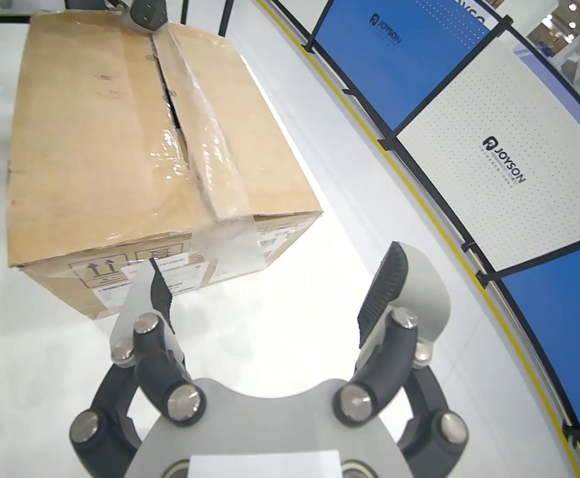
Q: depth check: the box at <116, 141> vs point <93, 16>, which is farther
A: point <93, 16>
Q: Estimate, in the real 3D scene, the distance from point <353, 132> to point <232, 370>. (Unit: metres)
A: 2.080
Q: Tell me the distance from the camera to point <399, 72>. (Unit: metres)
A: 1.887
Q: Compute the depth of point <232, 370> in camera coordinates. (Unit: metres)
A: 0.290
